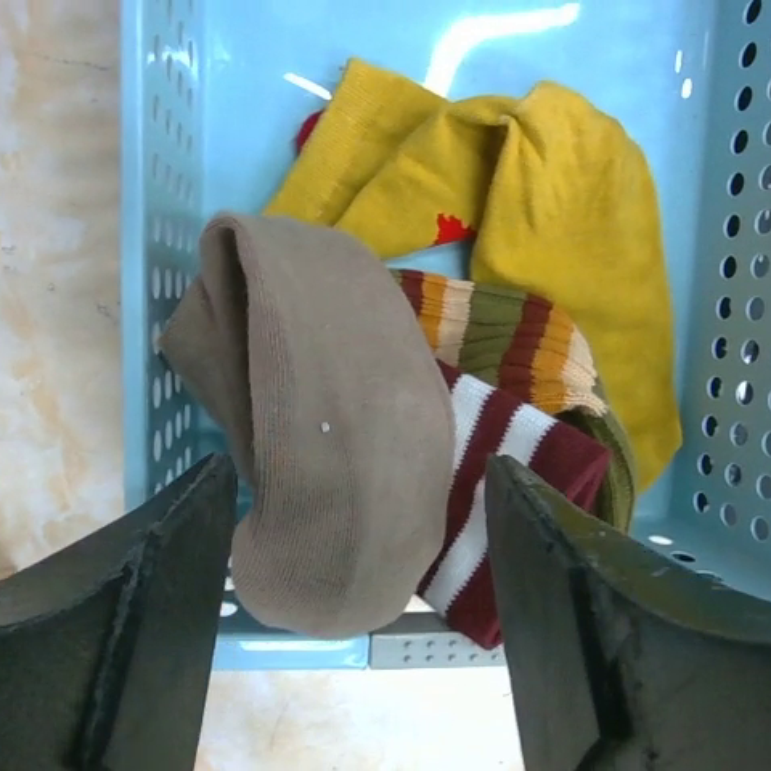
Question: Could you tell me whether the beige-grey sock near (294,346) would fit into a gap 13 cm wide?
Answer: yes

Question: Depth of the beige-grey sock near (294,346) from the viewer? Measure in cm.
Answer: 15.9 cm

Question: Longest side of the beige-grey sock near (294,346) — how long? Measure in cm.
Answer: 11.0 cm

